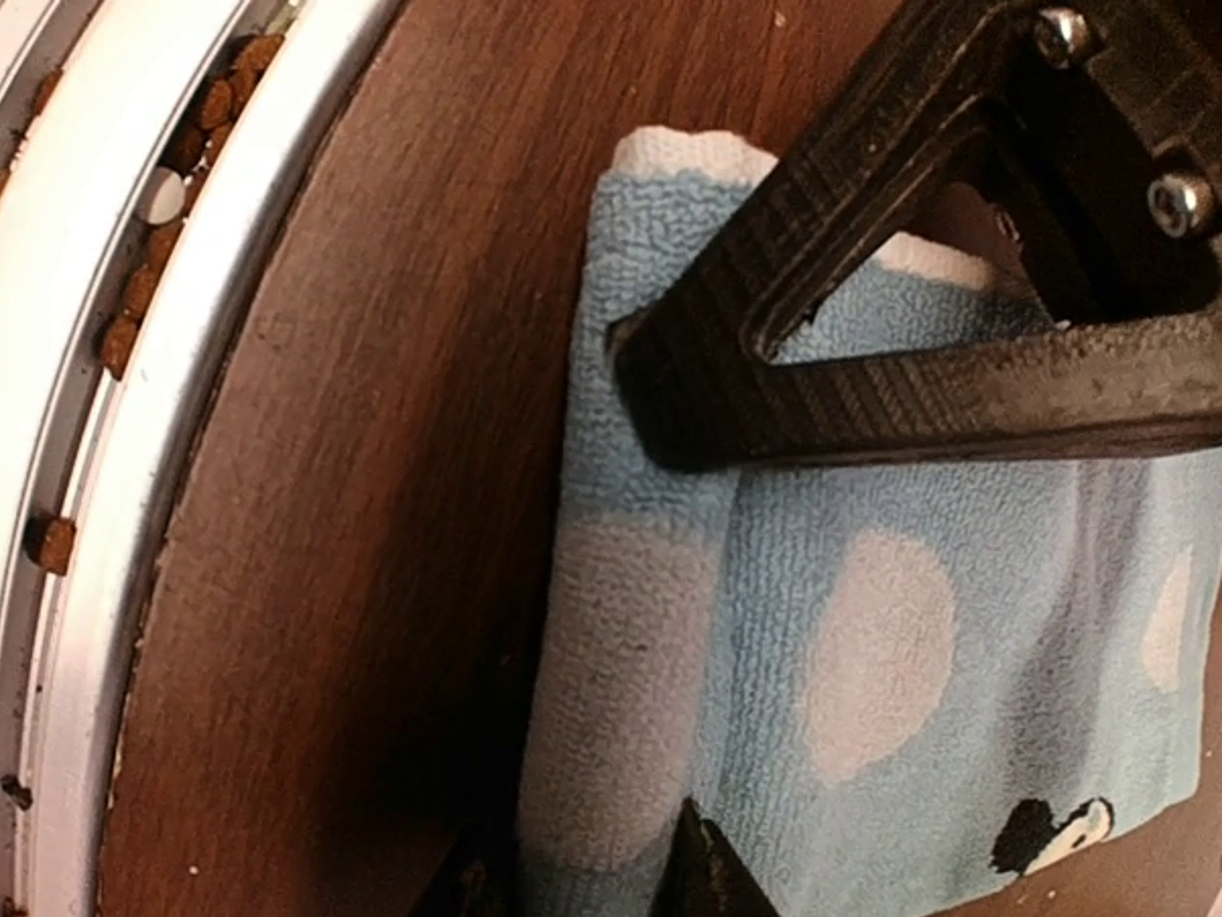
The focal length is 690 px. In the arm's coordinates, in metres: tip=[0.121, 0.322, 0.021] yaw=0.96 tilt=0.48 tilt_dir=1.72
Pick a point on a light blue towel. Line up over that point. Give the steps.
Light blue towel: at (922, 680)
Going straight down, the gripper lands at: (592, 853)
Error right in the image ≈ 0.064 m
Error up in the image ≈ 0.017 m
Image right, in the arm's axes = (cos(yaw), sin(yaw)) = (cos(0.96), sin(0.96)) = (0.574, 0.819)
Image up, in the arm's axes = (-sin(yaw), cos(yaw)) = (-0.819, 0.574)
Move = error right · image right + error up · image up = 0.064 · (0.574, 0.819) + 0.017 · (-0.819, 0.574) = (0.023, 0.062) m
Target = tip + move = (0.121, 0.322) + (0.023, 0.062) = (0.144, 0.384) m
Length of the move = √(0.023² + 0.062²) = 0.066 m
Lined up before moving (within 0.02 m)? 0.066 ≥ 0.02, so no
